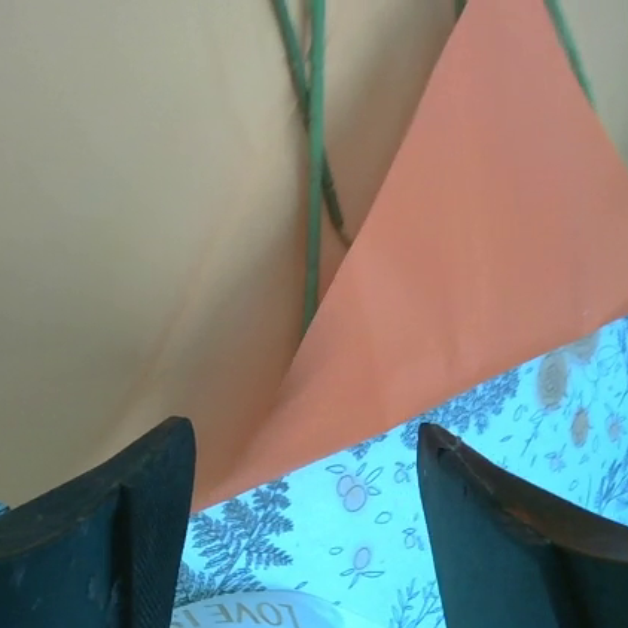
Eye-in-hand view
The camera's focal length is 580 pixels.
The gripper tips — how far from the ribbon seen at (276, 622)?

about 9.0 centimetres

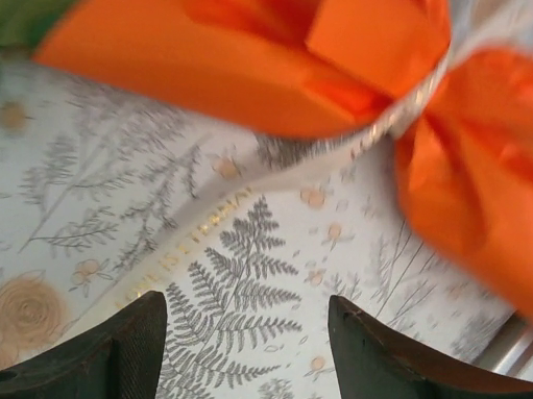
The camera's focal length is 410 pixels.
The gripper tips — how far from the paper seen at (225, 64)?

about 12.7 centimetres

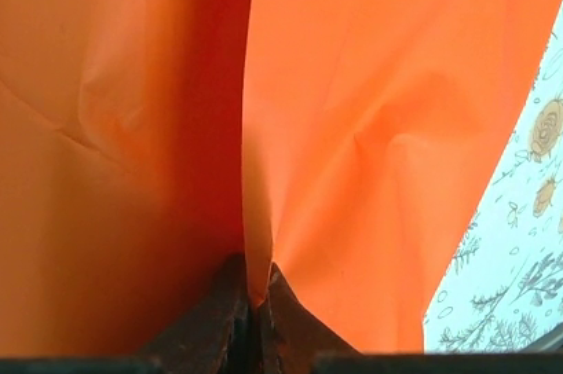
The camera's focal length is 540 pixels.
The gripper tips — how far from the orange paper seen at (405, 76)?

about 7.5 centimetres

